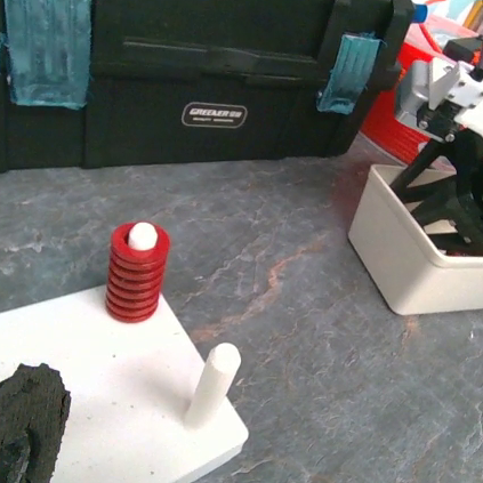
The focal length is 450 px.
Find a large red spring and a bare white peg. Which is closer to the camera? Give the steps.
Large red spring: pixel (137, 271), depth ≈ 23.4 cm
Bare white peg: pixel (223, 361), depth ≈ 18.9 cm
Compare the depths: 18.9 < 23.4
Answer: bare white peg
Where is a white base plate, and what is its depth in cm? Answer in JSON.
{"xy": [129, 452], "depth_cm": 20.8}
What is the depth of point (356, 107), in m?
0.46
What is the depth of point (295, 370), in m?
0.29
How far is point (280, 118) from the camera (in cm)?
44.0
